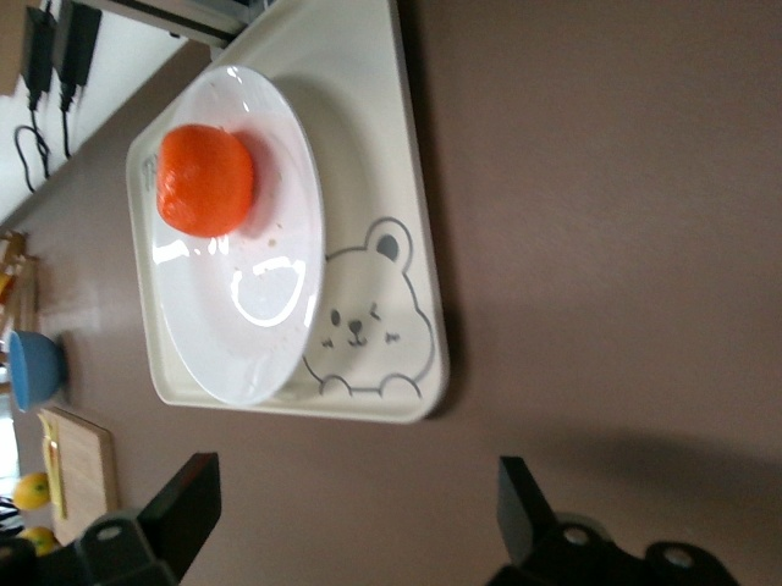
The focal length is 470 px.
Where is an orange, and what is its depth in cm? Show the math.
Location: (204, 164)
Edge pixels: (205, 126), (205, 236)
Size in pixels = 236 - 126 = 110 px
Physical size ≈ 6.9 cm
Distance = focal length * physical size / size in pixels = 470 * 6.9 / 110 = 29.5 cm
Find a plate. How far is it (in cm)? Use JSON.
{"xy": [240, 292], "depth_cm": 36.5}
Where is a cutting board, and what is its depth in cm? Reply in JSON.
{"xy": [88, 470], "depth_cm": 65.1}
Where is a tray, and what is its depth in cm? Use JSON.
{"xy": [330, 54], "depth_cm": 28.2}
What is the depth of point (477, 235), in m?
0.225
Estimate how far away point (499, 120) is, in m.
0.213
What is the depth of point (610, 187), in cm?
18.3
